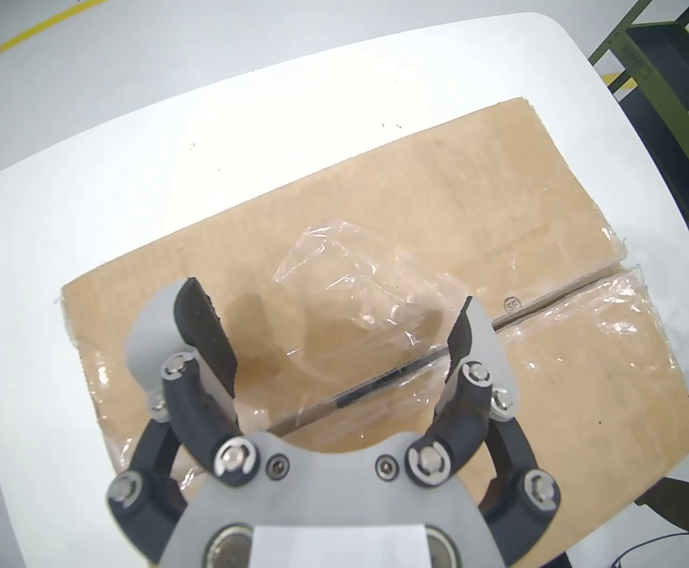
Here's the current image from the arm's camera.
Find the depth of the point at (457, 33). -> about 365 millimetres
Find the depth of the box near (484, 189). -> about 145 millimetres
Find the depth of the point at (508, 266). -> about 138 millimetres
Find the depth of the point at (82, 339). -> about 131 millimetres
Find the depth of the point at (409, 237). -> about 141 millimetres
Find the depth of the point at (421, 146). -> about 150 millimetres
